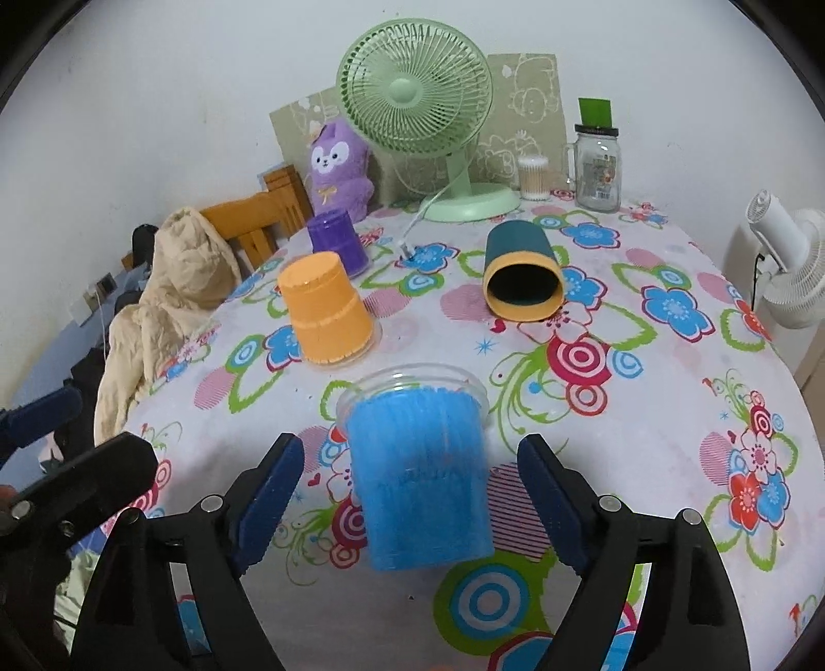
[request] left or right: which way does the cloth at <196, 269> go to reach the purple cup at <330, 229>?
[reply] Right
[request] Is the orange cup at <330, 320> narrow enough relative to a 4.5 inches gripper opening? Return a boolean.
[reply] True
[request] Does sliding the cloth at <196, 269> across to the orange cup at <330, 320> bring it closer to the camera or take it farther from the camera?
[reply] Closer
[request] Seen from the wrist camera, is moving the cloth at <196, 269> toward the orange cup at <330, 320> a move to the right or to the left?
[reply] Right
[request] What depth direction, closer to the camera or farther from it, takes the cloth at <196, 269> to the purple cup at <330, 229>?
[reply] Closer
